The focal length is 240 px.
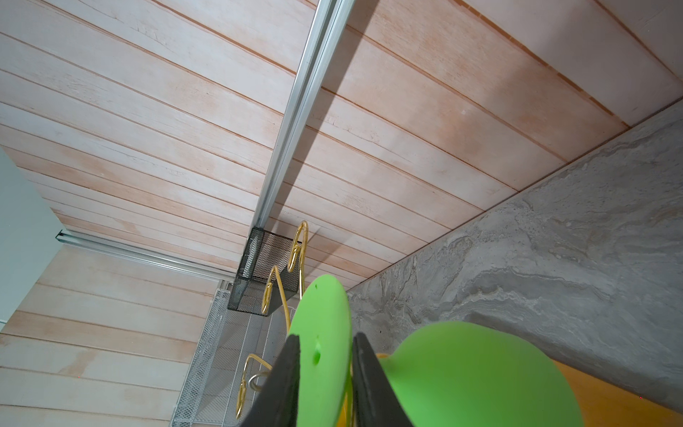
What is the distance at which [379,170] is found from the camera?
43.1cm

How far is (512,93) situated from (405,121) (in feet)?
0.419

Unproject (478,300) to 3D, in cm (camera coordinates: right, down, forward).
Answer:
(22.5, 13.4, 41.6)

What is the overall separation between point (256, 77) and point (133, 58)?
0.571 ft

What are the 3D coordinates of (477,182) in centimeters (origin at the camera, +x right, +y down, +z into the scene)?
(23.0, -5.0, 42.6)

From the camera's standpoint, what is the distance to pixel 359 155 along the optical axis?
0.409 meters

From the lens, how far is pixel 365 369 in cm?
7.6

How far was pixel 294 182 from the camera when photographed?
0.479 metres

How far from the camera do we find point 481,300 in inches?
16.22

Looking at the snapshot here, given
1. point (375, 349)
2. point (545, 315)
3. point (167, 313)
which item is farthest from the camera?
point (167, 313)

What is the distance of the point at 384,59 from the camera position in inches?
11.41

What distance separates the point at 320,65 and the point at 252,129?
7.40 inches

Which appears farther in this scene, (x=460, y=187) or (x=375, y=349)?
(x=375, y=349)

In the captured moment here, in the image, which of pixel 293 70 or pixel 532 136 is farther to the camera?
pixel 532 136

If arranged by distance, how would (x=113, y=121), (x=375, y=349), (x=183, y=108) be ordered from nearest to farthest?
(x=183, y=108) → (x=113, y=121) → (x=375, y=349)

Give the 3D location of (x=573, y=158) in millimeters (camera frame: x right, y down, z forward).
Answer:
(332, -74, 368)

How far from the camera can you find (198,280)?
84.3 centimetres

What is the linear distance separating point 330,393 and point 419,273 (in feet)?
1.662

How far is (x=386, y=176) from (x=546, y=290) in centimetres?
26.7

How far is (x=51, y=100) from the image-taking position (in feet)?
1.223

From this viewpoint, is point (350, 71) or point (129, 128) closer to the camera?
point (350, 71)

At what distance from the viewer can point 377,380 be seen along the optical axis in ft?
0.232

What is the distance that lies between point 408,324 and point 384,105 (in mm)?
435
